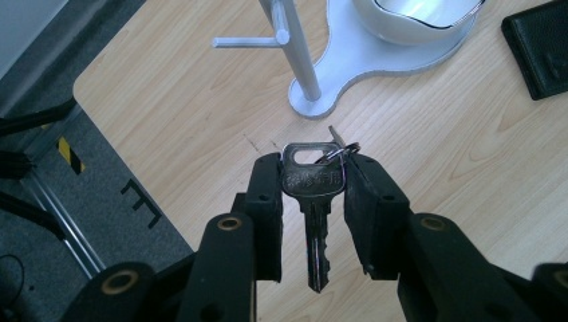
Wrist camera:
depth of the spot at pixel (311, 74): 0.281m.
the stand @ (299, 54) observed depth: 0.237m.
closer to camera (the spot at pixel (540, 90) vs the silver key @ (312, 201)): The silver key @ (312, 201).
spatial distance the stand @ (299, 54) to the silver key @ (312, 201): 0.167m.
measured depth of the spot at pixel (178, 93): 0.399m.
camera depth of the spot at pixel (516, 173): 0.299m.
the spot at pixel (206, 108) range from camera: 0.386m.
